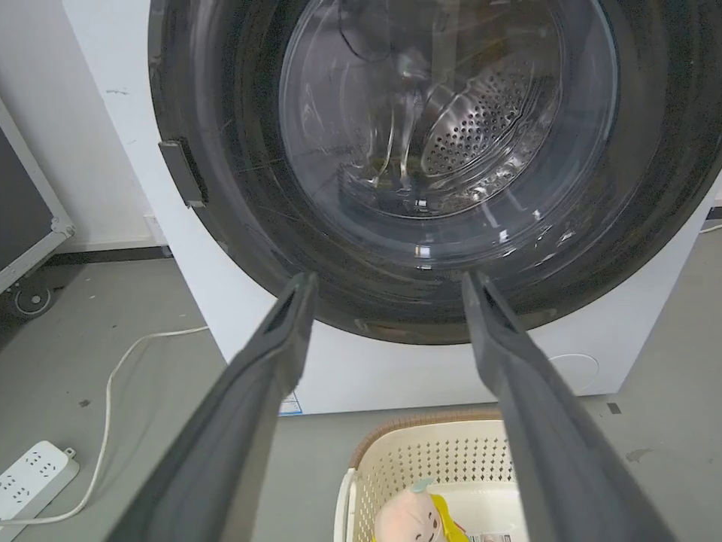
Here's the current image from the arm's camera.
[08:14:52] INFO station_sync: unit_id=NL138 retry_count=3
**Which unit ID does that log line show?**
NL138

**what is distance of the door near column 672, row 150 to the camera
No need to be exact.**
292 mm.

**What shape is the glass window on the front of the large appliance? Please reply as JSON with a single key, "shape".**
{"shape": "round"}

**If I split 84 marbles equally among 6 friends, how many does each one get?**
Each friend gets 14 marbles.

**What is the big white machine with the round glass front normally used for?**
It's normally used for washing clothes and other laundry.

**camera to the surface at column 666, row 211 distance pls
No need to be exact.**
317 mm.

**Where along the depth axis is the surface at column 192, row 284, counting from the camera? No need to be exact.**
469 mm.

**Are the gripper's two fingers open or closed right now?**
They're open.

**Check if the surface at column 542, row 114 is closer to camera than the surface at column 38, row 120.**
Yes.

